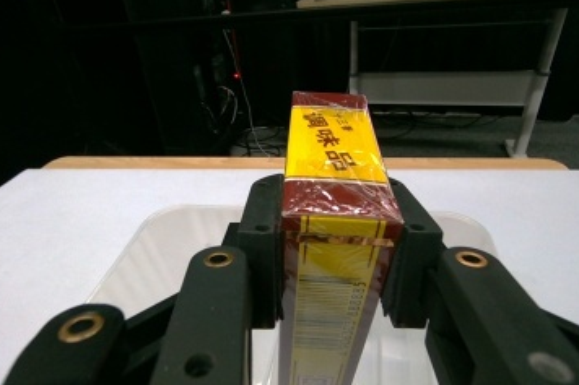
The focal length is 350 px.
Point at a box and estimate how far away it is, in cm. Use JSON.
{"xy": [343, 223], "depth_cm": 7.6}
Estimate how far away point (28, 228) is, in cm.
43.1
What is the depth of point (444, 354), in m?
0.07
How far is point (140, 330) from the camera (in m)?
0.07
